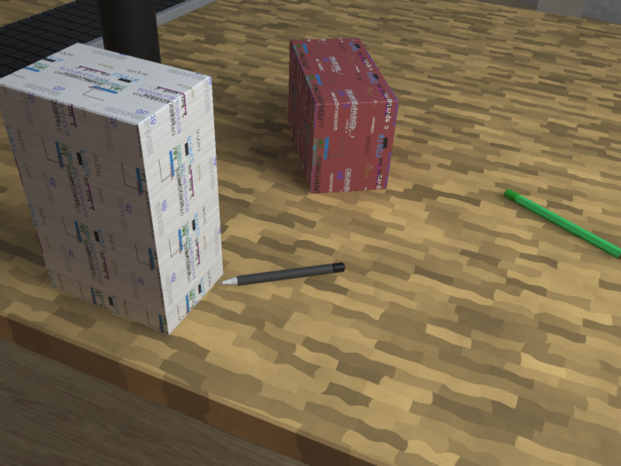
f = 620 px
Q: I'm wondering how far the box near <119, 179> is from the pen near <285, 274>. In cm, please. Roughly is fine. Leave out the unit.
A: 15
Q: Give me the range from the camera to the pen near <285, 274>. In cm, please. Roughly is fine. Leave out the unit.
A: 43
Q: What depth does the camera see the box near <119, 179> at, in cm? Roughly is fine. Leave out the unit.
A: 33
Q: How far from the camera would you say point <560, 31> is, in cm? Roughly is fine. Leave out the unit.
A: 86
Q: depth of point <65, 206>
In cm, please. Roughly is fine. Leave out the unit.
A: 36
Q: Can you tell how far point <560, 251> is from the camera, in cm? Roughly is fine. Leave out the unit.
A: 48
